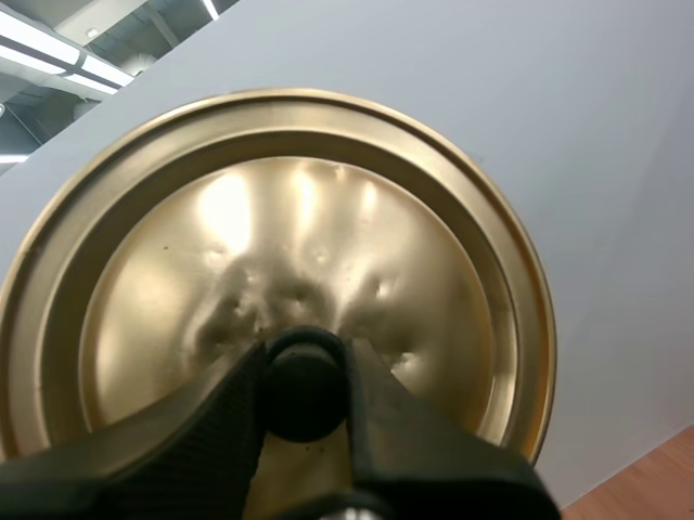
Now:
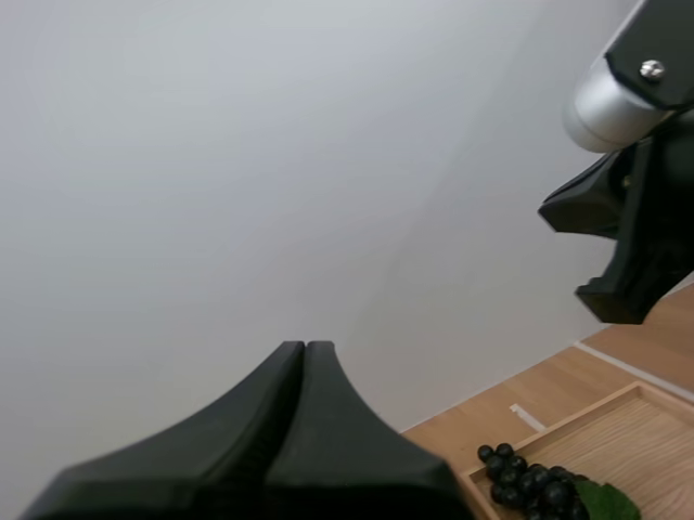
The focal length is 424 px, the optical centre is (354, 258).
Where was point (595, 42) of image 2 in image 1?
out of view
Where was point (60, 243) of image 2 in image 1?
hidden
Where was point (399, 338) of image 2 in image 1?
[592, 399]
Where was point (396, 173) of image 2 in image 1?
[572, 245]
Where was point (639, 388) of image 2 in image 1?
out of view
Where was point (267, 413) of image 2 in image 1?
on the gripper
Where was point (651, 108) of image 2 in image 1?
out of view
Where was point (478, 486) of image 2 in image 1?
out of view
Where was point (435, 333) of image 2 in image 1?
[629, 386]
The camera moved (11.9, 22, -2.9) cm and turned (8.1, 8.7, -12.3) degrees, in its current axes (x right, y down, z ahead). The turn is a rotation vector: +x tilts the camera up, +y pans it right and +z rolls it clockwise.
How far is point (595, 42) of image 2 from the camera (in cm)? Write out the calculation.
Same point in image 1: out of view, so can't triangulate
Depth by eye ≈ 60.5 cm
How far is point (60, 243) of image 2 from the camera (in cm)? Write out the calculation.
Same point in image 1: hidden, so can't triangulate
Depth by eye ≈ 47.5 cm
